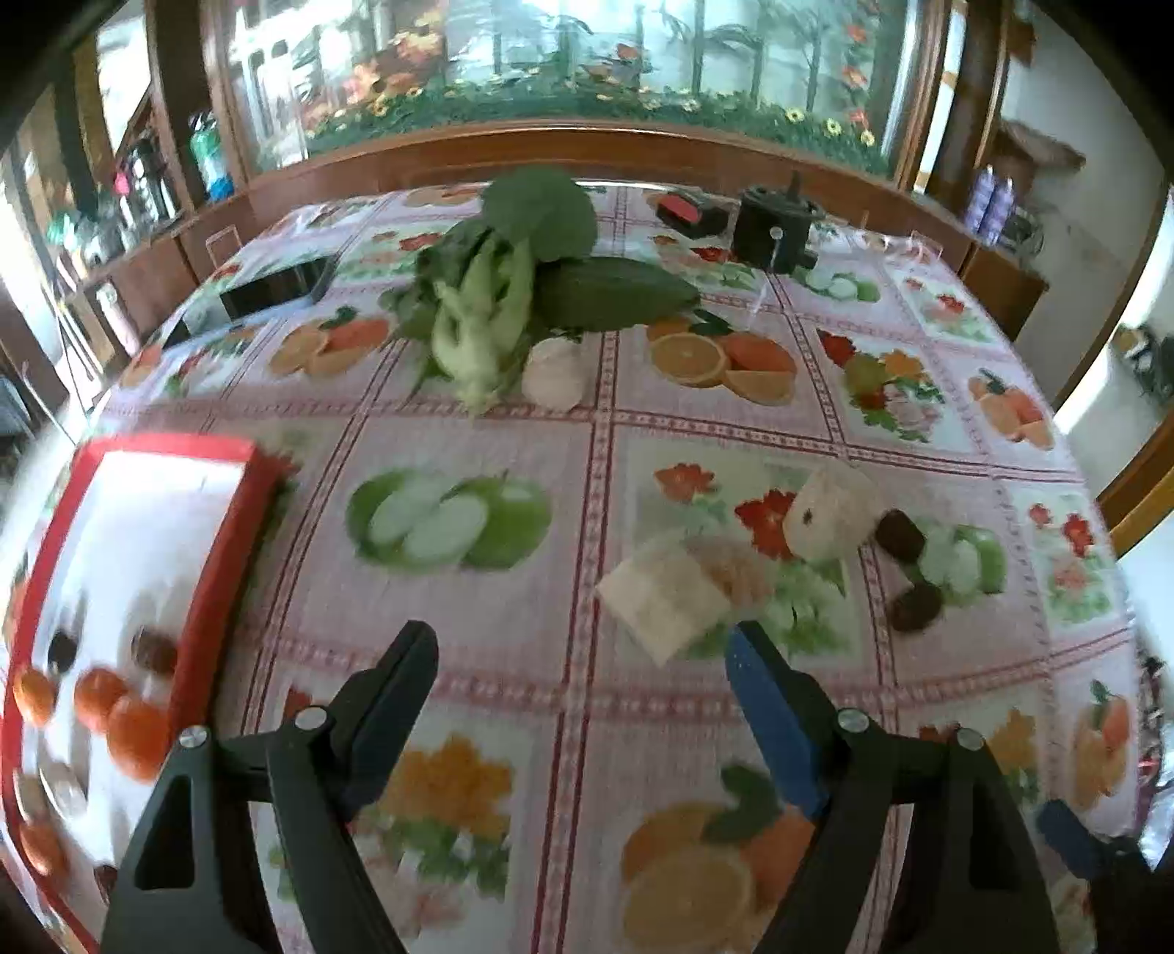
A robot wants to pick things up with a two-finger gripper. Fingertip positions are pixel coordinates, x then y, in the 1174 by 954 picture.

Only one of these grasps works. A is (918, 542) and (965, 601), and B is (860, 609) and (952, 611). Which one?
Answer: B

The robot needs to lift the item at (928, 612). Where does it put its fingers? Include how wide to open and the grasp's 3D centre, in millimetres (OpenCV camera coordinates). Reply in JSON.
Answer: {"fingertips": [[861, 579], [952, 639]], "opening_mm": 57, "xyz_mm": [138, 44, 148]}

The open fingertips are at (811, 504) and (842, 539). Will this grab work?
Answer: No

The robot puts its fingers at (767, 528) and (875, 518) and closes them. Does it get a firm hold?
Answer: Yes

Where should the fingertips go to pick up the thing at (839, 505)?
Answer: [[779, 478], [872, 567]]

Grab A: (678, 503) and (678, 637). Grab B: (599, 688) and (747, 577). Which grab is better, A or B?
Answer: B

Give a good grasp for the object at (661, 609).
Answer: [[599, 647], [707, 564]]

